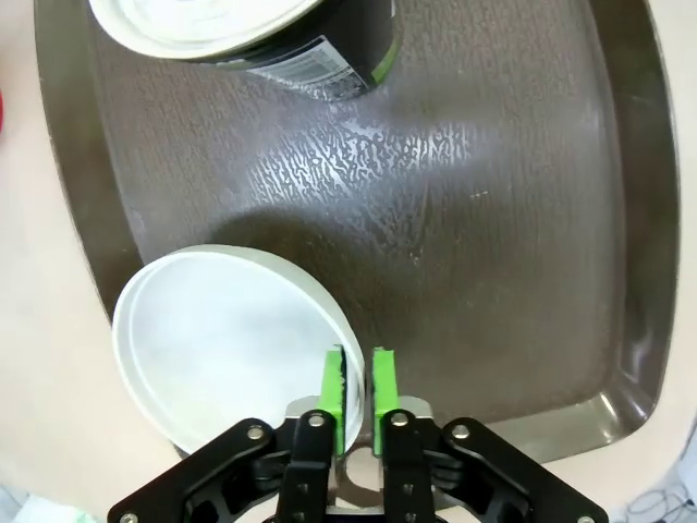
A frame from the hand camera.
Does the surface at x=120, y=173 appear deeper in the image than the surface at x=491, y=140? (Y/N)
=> Y
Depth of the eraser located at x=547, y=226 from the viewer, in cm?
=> I don't see an eraser.
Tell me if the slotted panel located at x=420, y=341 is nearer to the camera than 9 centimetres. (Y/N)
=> I can't see the slotted panel here.
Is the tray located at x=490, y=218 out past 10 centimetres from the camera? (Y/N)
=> Y
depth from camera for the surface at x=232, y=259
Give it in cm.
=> From where the picture was taken, the surface at x=232, y=259 is about 13.4 centimetres away.
